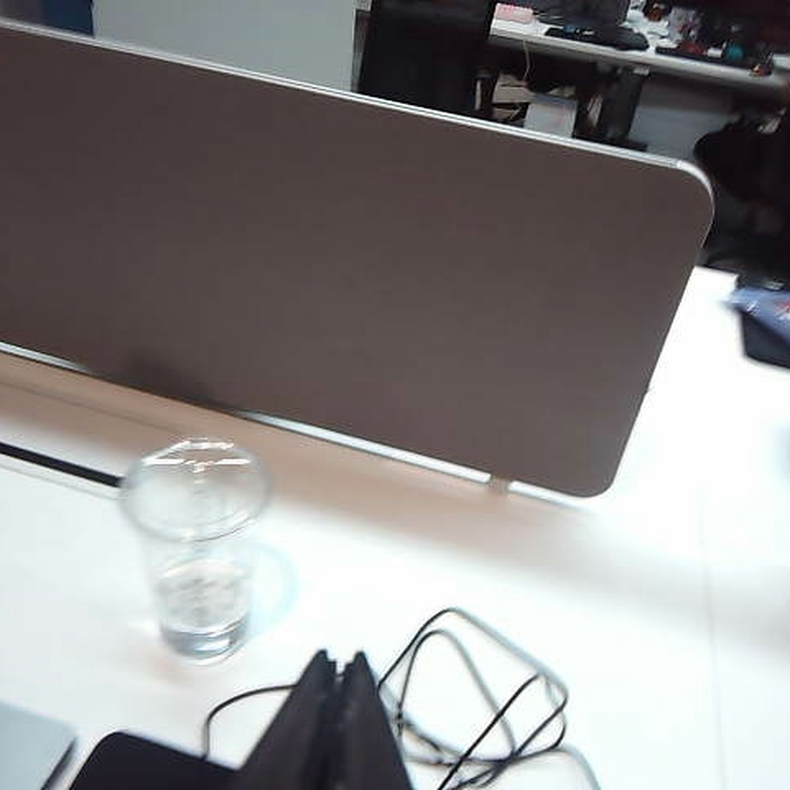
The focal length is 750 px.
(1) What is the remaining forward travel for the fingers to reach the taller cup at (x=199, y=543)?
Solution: ~278 mm
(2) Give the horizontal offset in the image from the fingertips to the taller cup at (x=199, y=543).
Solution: left 128 mm
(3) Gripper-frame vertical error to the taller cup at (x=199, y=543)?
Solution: down 237 mm
